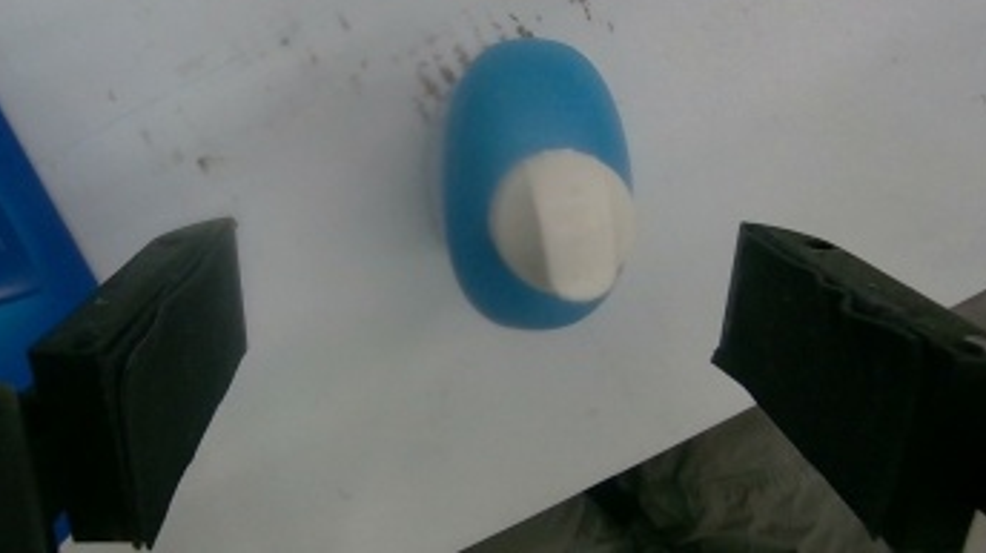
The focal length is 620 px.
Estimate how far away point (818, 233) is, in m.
0.337
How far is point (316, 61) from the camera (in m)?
0.321
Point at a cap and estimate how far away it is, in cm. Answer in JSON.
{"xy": [560, 219], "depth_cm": 13.4}
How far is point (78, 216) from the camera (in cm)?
32.5
